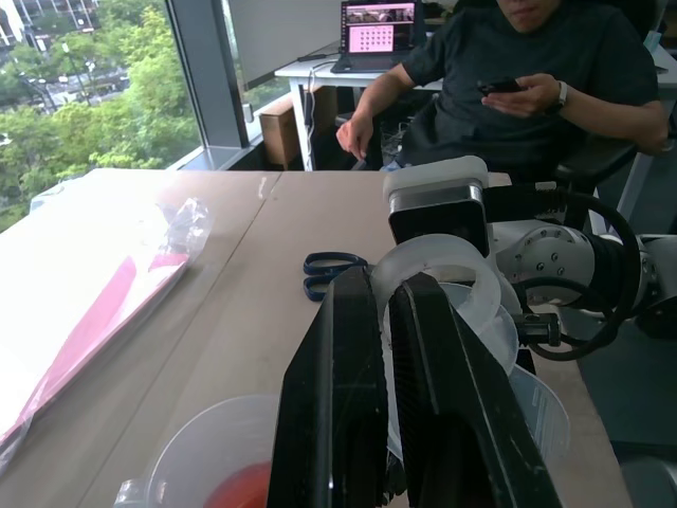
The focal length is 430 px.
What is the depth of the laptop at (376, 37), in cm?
130.8
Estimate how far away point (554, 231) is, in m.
0.226
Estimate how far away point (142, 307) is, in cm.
44.8
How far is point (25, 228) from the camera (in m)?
0.603
